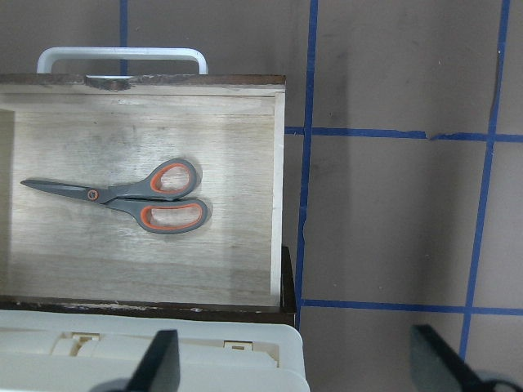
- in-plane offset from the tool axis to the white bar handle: 8.5 inches to the left, 6.8 inches up
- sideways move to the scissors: 5.2 inches to the left
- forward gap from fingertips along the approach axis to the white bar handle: 8.6 inches
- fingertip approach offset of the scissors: 9.3 inches
